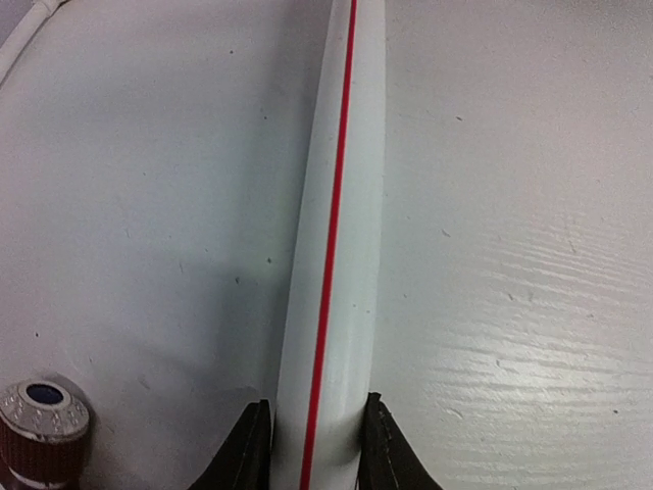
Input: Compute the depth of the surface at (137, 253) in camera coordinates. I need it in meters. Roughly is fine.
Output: ~0.13 m
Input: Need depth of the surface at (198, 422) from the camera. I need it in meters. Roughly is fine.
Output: ~0.11 m
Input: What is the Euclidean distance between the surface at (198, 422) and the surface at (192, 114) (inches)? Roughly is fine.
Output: ~5 in
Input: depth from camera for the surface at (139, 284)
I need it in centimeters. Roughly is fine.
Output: ~13 cm
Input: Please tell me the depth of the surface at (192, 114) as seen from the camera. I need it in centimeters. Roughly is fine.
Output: ~15 cm
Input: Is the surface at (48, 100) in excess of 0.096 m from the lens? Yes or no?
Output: Yes
